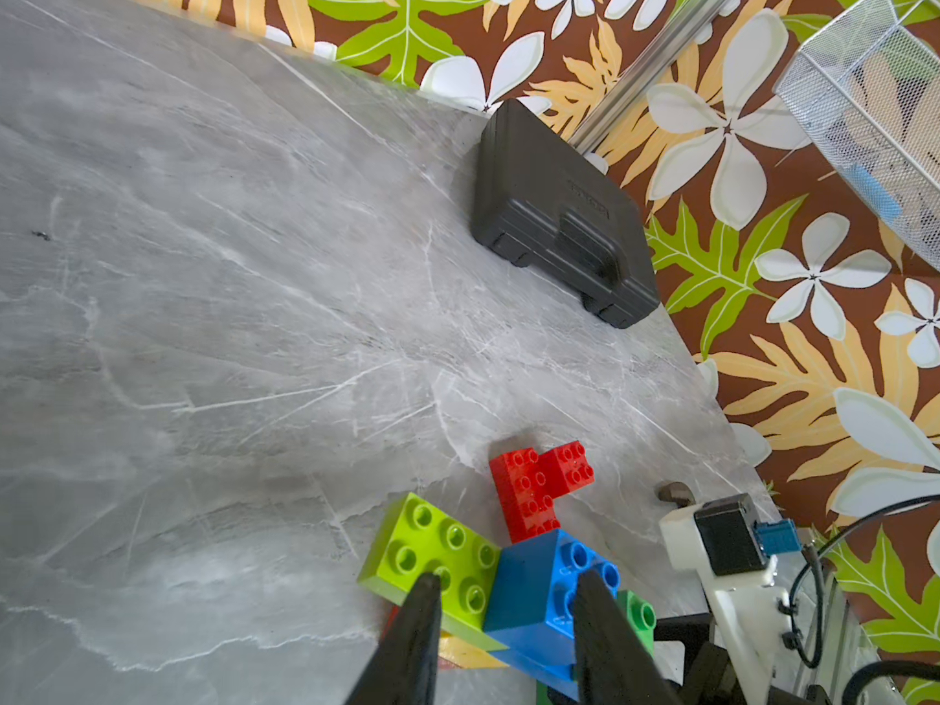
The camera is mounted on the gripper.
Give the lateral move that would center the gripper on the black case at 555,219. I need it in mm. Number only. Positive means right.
48
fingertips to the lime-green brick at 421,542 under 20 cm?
yes
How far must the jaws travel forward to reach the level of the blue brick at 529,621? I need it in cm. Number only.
3.3
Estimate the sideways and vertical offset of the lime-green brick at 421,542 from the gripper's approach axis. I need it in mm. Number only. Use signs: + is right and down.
-33, 49
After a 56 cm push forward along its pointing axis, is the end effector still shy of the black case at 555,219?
no
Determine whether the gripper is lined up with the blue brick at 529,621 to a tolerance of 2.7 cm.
no
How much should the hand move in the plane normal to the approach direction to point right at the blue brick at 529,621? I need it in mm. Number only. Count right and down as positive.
8, 59
